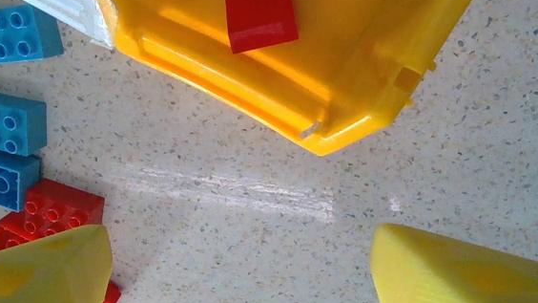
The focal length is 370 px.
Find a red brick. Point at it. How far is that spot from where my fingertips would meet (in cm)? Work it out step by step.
Where the fingertips would meet: at (239, 243), depth ~ 9.3 cm
Red brick: at (52, 209), depth ~ 24.2 cm
Forward = object depth - fingertip depth = 24.2 - 9.3 = 14.9 cm
Right of the fingertips ~ -12.0 cm
Down from the fingertips ~ 3.4 cm
Straight-line distance = sqrt(forward**2 + right**2 + down**2) = sqrt(14.9**2 + (-12.0)**2 + 3.4**2) = 19.4 cm
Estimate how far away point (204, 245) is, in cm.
25.4
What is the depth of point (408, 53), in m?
0.12
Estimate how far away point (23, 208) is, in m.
0.25
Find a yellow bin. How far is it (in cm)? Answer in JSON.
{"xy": [215, 57], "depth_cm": 17.5}
